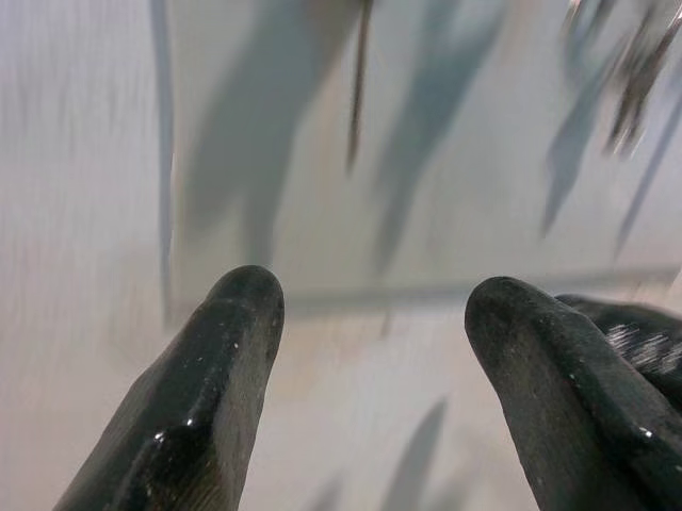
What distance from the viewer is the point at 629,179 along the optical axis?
214mm

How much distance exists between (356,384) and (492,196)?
0.11 meters

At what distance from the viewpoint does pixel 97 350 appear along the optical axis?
159 millimetres

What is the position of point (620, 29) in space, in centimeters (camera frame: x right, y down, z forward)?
(10.8, -9.0, 17.0)

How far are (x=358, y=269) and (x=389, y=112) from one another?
0.06 metres

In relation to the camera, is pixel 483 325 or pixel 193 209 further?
pixel 193 209

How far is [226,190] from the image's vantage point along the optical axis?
0.483 feet

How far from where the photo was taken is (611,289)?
9.93 inches

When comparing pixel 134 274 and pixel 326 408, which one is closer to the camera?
pixel 134 274

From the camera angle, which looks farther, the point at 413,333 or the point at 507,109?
the point at 413,333

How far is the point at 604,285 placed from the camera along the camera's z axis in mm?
248

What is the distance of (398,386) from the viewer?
0.743 ft

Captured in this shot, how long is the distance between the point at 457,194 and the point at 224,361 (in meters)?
0.14

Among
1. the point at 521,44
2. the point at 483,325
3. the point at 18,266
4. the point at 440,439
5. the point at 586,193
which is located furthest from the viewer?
the point at 440,439

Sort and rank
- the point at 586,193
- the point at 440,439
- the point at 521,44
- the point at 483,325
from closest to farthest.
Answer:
the point at 483,325 < the point at 521,44 < the point at 586,193 < the point at 440,439

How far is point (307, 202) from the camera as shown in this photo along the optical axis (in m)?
0.16

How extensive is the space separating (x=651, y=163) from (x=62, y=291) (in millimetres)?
263

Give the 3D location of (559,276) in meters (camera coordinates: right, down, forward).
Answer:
(0.113, 0.010, 0.229)

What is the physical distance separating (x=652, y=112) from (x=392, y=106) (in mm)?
132

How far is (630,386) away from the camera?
6.1 centimetres

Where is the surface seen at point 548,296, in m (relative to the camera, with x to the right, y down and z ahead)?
(0.040, 0.008, 0.085)

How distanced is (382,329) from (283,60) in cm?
12.3

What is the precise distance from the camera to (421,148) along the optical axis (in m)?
0.17
